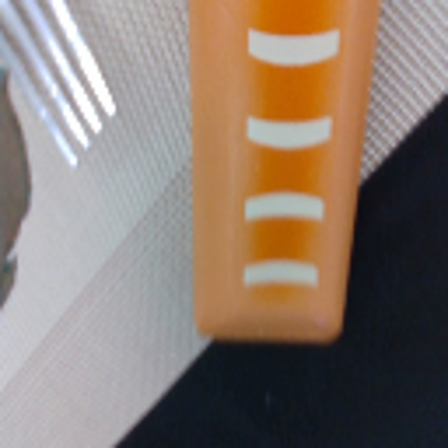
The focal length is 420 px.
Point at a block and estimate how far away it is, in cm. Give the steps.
Pixel: (281, 166)
Edge pixels: (194, 171), (358, 171)
Apparent span = 358 − 194 = 164 px
Actual span ≈ 4.6 cm
Distance from the camera = focal length × actual span / apparent span = 420 × 4.6 / 164 = 11.8 cm
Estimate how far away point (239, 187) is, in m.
0.12
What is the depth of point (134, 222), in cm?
15.7
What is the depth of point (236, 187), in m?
0.12
